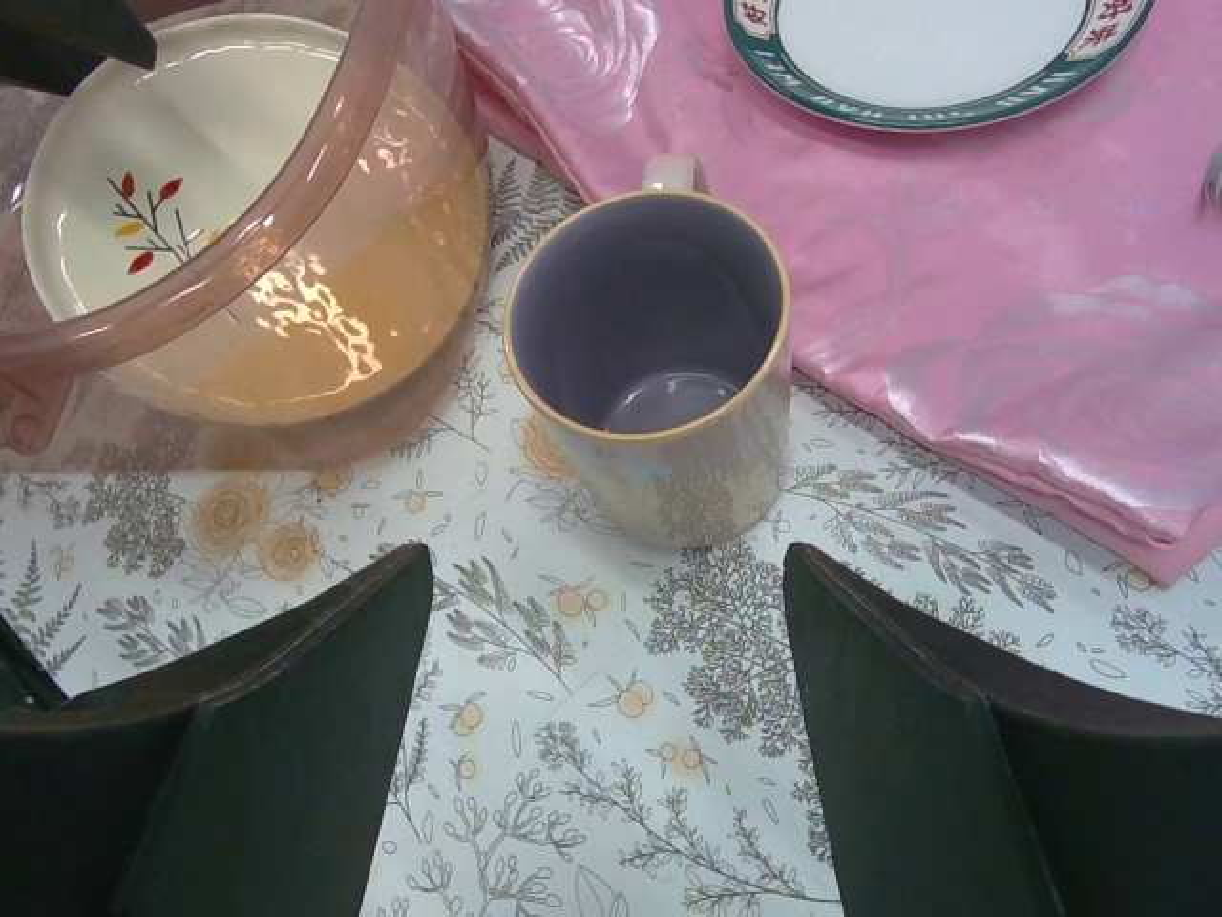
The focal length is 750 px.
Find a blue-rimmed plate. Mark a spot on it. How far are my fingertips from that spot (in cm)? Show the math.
Where the fingertips would meet: pixel (604, 563), depth ≈ 14.9 cm
Blue-rimmed plate: pixel (884, 65), depth ≈ 36.8 cm
Ahead = object depth - fingertip depth = 36.8 - 14.9 = 21.9 cm
Right of the fingertips ≈ 13.7 cm
Down from the fingertips ≈ -21.8 cm
Total distance = √(ahead² + right² + down²) = √(21.9² + 13.7² + (-21.8)²) = 33.8 cm
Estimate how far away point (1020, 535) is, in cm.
28.4
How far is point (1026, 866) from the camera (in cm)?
6.4
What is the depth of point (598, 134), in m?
0.380
